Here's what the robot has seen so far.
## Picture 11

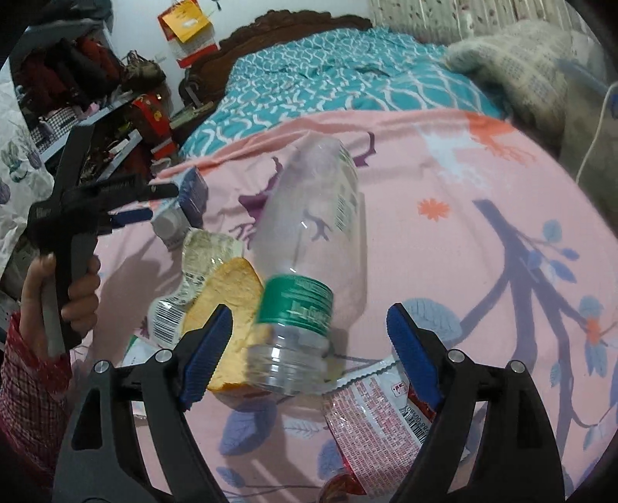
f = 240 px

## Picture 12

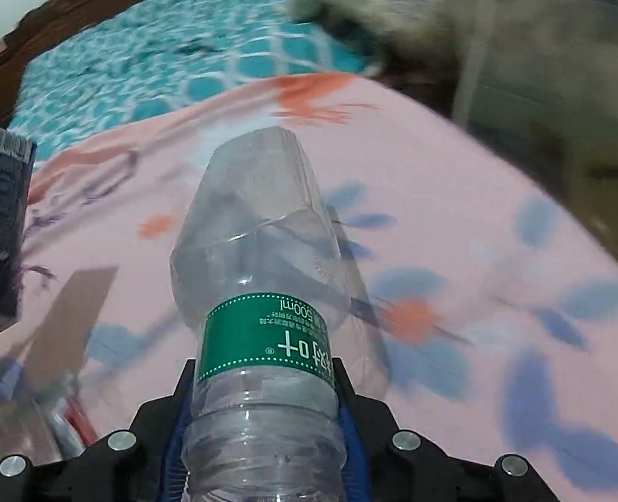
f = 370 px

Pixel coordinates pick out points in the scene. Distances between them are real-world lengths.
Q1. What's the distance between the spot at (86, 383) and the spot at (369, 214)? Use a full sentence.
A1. The segment joining the spot at (86, 383) and the spot at (369, 214) has a length of 20 cm.

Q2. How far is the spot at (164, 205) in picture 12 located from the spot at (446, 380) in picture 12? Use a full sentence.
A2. The spot at (164, 205) in picture 12 and the spot at (446, 380) in picture 12 sit about 25 cm from each other.

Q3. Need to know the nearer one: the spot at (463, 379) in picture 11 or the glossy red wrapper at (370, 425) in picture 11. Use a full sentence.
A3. Depth-wise, of the spot at (463, 379) in picture 11 and the glossy red wrapper at (370, 425) in picture 11, the nearer is the spot at (463, 379) in picture 11.

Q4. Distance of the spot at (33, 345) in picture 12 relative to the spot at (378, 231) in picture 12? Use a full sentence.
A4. The direct distance between the spot at (378, 231) in picture 12 and the spot at (33, 345) in picture 12 works out to 24 cm.

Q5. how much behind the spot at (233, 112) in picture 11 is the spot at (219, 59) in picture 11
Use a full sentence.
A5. The range offset of the spot at (219, 59) in picture 11 beyond the spot at (233, 112) in picture 11 is 76 cm.

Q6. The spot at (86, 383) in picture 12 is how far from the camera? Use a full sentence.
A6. Seen from the camera, the spot at (86, 383) in picture 12 lies at a depth of 17 cm.

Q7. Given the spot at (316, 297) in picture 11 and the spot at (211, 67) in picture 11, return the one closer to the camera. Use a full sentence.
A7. Depth-wise, of the spot at (316, 297) in picture 11 and the spot at (211, 67) in picture 11, the nearer is the spot at (316, 297) in picture 11.

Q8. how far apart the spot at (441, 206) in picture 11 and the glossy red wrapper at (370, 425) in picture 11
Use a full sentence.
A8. Going straight from the spot at (441, 206) in picture 11 to the glossy red wrapper at (370, 425) in picture 11 covers 19 cm.

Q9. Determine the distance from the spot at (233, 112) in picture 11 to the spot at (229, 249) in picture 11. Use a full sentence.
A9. In the real scene, the spot at (233, 112) in picture 11 and the spot at (229, 249) in picture 11 are separated by 68 cm, point to point.

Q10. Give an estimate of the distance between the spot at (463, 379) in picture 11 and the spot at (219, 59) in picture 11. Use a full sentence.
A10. The distance from the spot at (463, 379) in picture 11 to the spot at (219, 59) in picture 11 is 228 cm.

